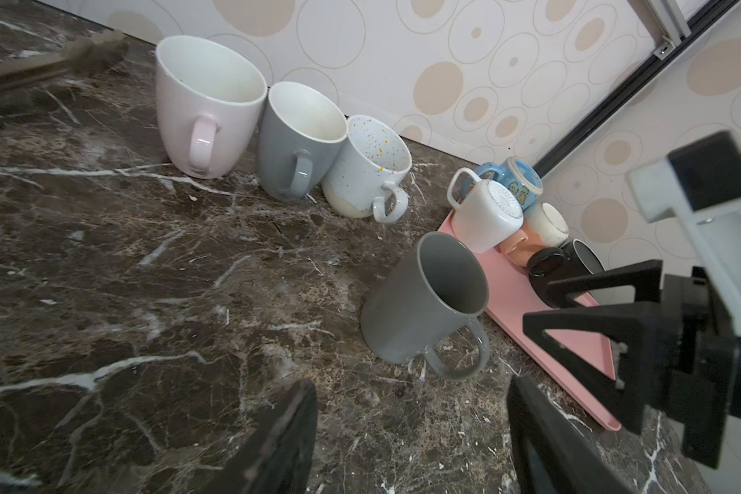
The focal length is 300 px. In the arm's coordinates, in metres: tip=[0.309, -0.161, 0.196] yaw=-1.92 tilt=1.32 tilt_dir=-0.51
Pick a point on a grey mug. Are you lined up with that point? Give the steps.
Grey mug: at (425, 299)
Going straight down, the gripper lands at: (257, 488)
Gap right in the image ≈ 0.070 m
Gap up in the image ≈ 0.104 m
Image right, in the arm's axes = (cos(yaw), sin(yaw)) = (cos(-1.92), sin(-1.92)) = (-0.342, -0.940)
Image up, in the arm's axes = (-sin(yaw), cos(yaw)) = (0.940, -0.342)
Move = gap right × image right + gap up × image up = 0.070 × (-0.342, -0.940) + 0.104 × (0.940, -0.342) = (0.074, -0.101) m
New position = tip + move = (0.309, -0.161) + (0.074, -0.101) = (0.383, -0.262) m
Distance to move = √(0.074² + (-0.101)²) = 0.125 m
Lined up (within 0.02 m)? 0.125 ≥ 0.02, so no
